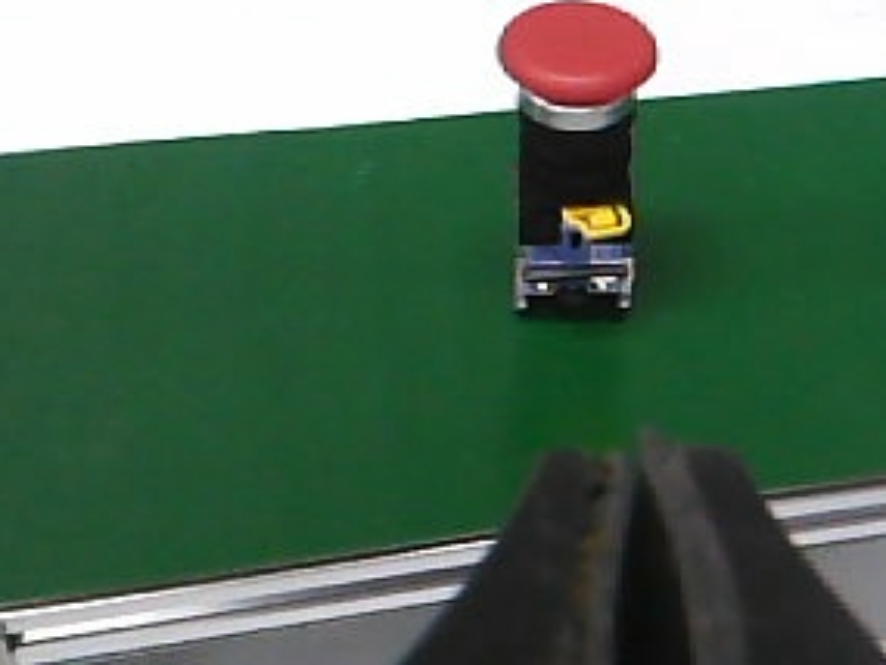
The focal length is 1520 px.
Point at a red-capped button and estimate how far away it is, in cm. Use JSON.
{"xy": [579, 54], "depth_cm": 33.8}
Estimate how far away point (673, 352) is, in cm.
38.9
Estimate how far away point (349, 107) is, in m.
0.560
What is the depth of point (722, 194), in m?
0.435
